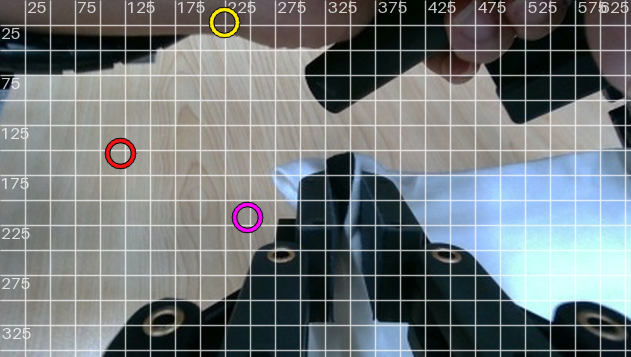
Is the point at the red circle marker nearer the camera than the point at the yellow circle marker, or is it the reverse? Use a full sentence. Looking at the point at the red circle marker and the point at the yellow circle marker, what sits nearer the lens is the point at the yellow circle marker.
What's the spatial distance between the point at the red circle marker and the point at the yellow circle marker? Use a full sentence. From the point at the red circle marker to the point at the yellow circle marker it is 173 mm.
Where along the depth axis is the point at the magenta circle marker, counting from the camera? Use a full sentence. The estimated depth of the point at the magenta circle marker from the camera is 200 mm.
